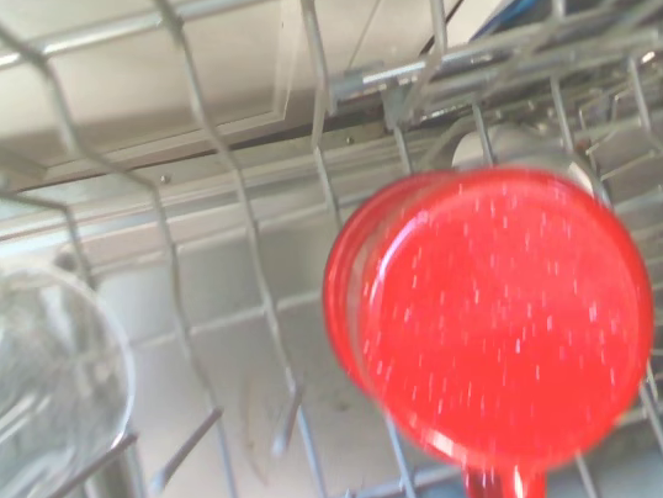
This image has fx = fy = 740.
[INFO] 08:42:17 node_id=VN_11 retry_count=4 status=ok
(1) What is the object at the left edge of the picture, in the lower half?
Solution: It is a clear, transparent piece of glassware or similar with a round rim.
(2) Length of the straight line joining pixel (296, 258) and the red mug @ (503, 323)?
Solution: Approx. 0.405 m
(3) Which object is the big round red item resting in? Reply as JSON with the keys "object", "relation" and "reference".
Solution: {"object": "red mug", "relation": "in", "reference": "dishwasher rack"}
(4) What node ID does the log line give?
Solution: The log line gives the node ID as VN_11.
(5) What distance separates pixel (203, 487) from pixel (587, 218)?
Solution: Approx. 0.444 m
(6) Compare the red mug @ (503, 323) with pixel (268, 245): which one is closer to the camera?
Solution: The red mug @ (503, 323)
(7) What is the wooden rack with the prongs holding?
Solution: The rack isn't wooden; it is a wire dishwasher rack, and it holds a red mug and a clear round item.
